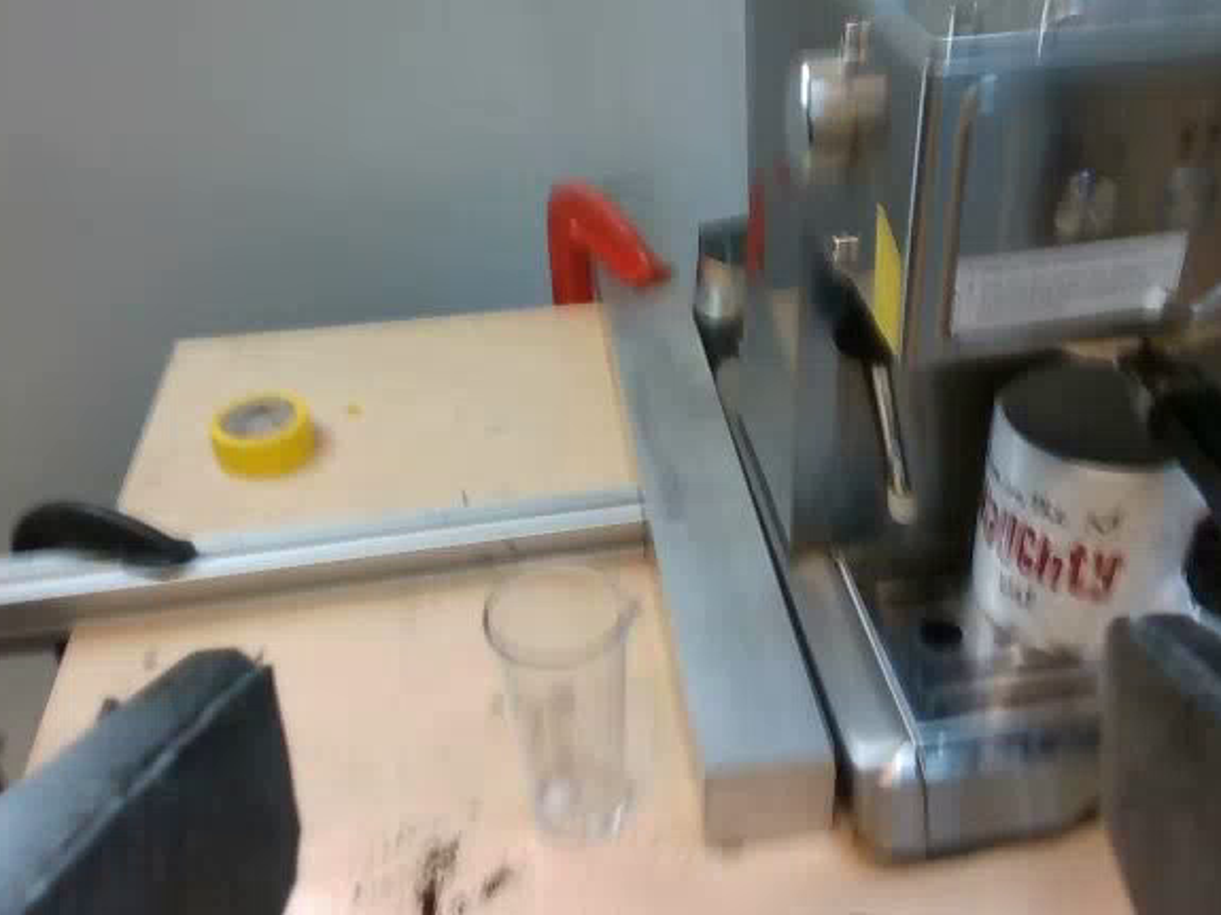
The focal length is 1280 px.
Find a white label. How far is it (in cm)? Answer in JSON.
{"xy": [1113, 277], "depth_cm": 38.5}
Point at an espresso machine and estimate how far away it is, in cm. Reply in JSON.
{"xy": [1043, 113], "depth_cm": 35.0}
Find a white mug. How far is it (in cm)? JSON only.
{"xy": [1090, 512], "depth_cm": 48.0}
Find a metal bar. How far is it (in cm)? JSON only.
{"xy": [28, 595], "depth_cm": 62.0}
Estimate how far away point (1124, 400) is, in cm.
50.5
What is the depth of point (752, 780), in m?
0.491
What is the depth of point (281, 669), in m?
0.604
